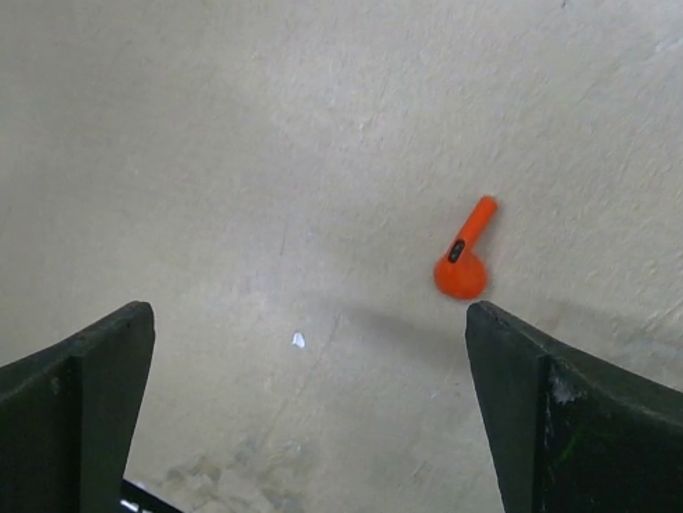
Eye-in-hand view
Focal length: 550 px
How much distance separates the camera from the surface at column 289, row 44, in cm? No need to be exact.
19 cm
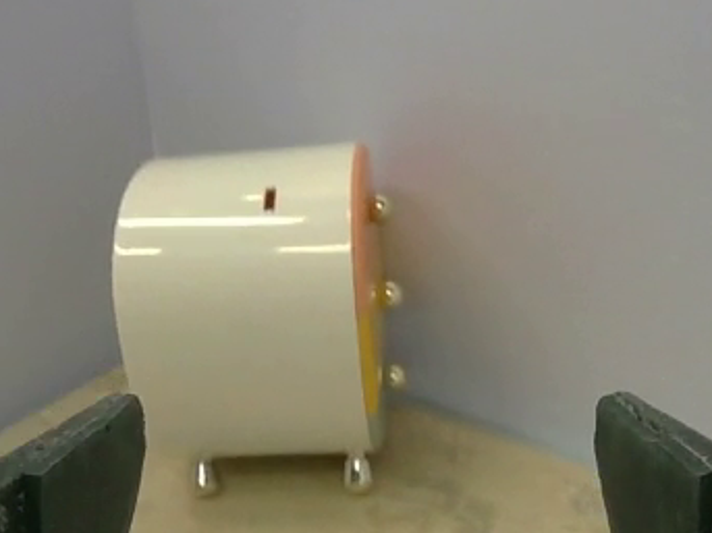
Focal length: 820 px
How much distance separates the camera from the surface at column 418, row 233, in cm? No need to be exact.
71 cm
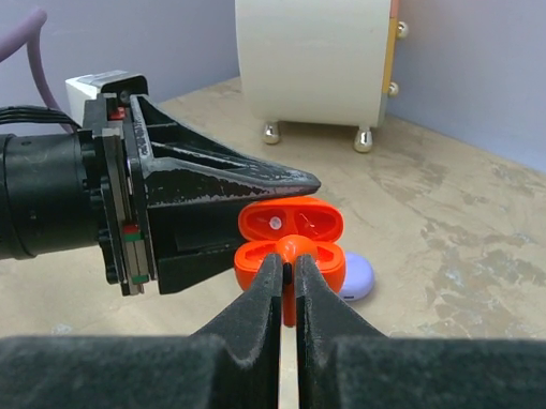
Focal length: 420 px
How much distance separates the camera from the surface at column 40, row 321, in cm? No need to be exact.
35 cm
